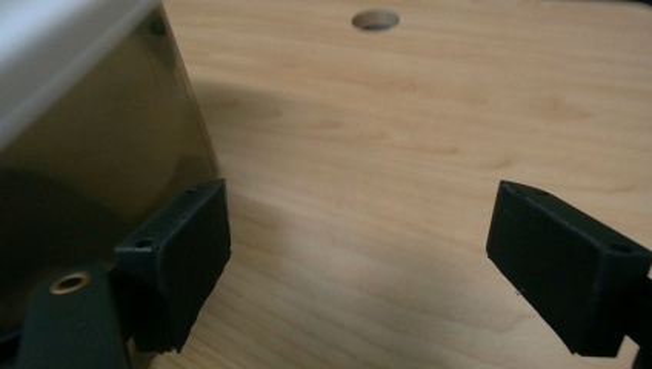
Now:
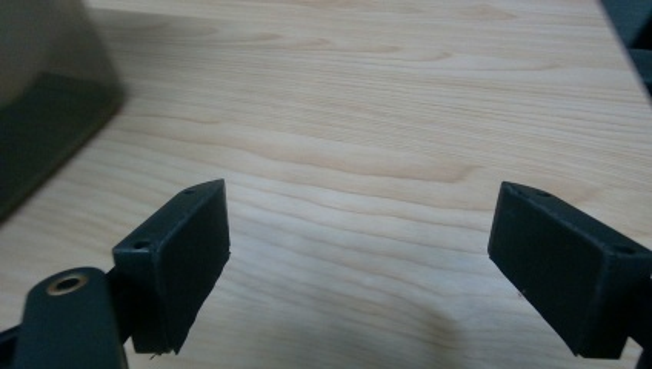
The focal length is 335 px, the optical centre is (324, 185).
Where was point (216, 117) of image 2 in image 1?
[277, 219]
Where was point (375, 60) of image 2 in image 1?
[434, 164]
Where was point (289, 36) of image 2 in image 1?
[351, 125]
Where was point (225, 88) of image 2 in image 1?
[287, 185]
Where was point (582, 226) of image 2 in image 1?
on the gripper
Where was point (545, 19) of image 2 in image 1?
[623, 122]
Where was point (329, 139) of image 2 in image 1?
[381, 258]
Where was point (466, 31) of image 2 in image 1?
[532, 133]
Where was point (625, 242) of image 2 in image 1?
on the gripper
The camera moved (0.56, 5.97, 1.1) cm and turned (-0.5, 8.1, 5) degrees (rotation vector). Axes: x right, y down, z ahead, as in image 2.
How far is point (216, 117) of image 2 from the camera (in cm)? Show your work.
Same point in image 1: (277, 219)
Lens distortion: small
Without the rotation = (277, 219) rotated by (0.5, -8.1, -5) degrees = (231, 223)
Parallax in y = 223 - 117 = 106 px
Pixels from centre = 223 - 185 = 38 px
Depth = (focal length × move down - pixels from centre × move ahead) / parallax = (335 × 5.97 - 38 × 1.1) / 106 = (1999.95 - 41.8) / 106 = 1958.15 / 106 = 18.5 cm
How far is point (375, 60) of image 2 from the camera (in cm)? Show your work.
Same point in image 1: (434, 164)
Lens distortion: small
Without the rotation = (434, 164) rotated by (0.5, -8.1, -5) degrees = (381, 155)
Parallax in y = 155 - 60 = 95 px
Pixels from centre = 155 - 185 = -30 px
Depth = (focal length × move down - pixels from centre × move ahead) / parallax = (335 × 5.97 - (-30) × 1.1) / 95 = (1999.95 - (-33)) / 95 = 2032.95 / 95 = 21.4 cm
